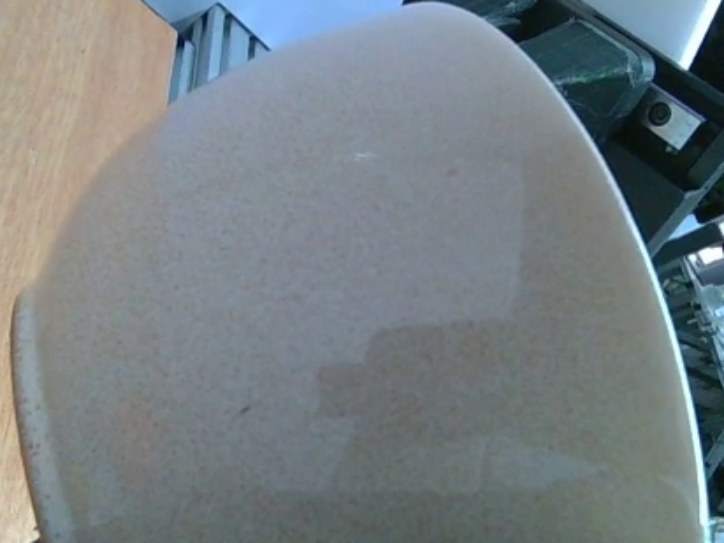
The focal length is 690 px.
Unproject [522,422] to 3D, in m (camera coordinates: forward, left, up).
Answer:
(0.063, -0.015, -0.014)

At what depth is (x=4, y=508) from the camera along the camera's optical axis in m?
0.288

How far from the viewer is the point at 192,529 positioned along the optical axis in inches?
2.62

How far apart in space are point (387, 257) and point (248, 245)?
15mm

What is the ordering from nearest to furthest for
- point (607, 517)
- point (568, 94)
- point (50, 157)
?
point (607, 517) < point (568, 94) < point (50, 157)

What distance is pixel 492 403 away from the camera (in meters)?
0.063

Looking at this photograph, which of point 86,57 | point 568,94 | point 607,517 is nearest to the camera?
point 607,517

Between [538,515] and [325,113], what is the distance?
4.6 centimetres

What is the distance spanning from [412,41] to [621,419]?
0.046 m

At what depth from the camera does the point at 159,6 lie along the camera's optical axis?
0.604m

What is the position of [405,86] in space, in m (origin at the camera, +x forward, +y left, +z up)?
(0.075, -0.005, 0.020)

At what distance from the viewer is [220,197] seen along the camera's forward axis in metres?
0.074

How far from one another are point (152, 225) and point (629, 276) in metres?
0.050

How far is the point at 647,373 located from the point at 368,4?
0.615 metres

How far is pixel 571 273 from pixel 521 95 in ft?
0.064

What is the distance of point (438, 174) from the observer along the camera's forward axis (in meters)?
0.070

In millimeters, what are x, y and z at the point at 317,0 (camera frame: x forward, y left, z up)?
(620, 39, 237)

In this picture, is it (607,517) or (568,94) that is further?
(568,94)

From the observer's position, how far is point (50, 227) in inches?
14.56

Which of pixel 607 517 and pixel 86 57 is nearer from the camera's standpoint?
pixel 607 517

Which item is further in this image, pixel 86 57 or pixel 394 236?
pixel 86 57

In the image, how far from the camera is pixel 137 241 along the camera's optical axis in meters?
0.077

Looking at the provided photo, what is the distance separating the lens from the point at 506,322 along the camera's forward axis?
64mm
